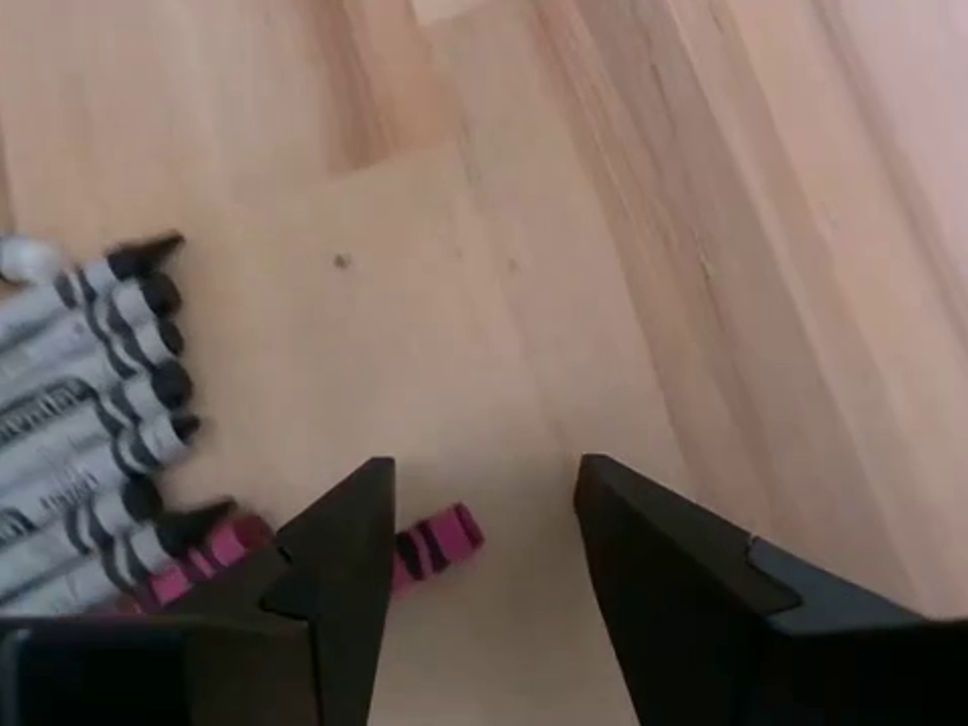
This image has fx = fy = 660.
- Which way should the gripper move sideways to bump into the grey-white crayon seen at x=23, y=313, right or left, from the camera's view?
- left
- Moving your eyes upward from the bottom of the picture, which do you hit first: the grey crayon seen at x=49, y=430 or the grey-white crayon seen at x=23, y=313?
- the grey crayon
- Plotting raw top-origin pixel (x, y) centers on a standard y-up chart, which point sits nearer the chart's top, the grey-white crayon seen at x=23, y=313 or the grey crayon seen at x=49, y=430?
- the grey crayon
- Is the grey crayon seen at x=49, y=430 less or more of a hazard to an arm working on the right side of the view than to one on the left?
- less
